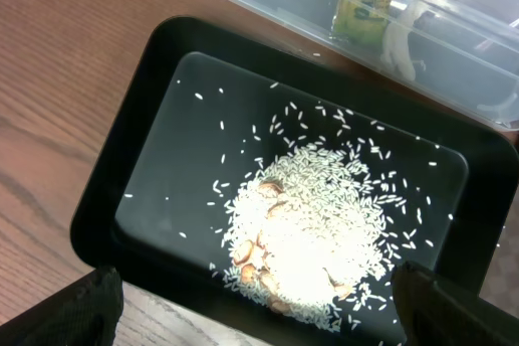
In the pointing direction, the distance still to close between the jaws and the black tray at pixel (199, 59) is 207 millimetres.
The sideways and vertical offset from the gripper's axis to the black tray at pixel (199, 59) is 45 millimetres to the left and 32 millimetres up.
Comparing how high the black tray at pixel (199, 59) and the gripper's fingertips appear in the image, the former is higher.
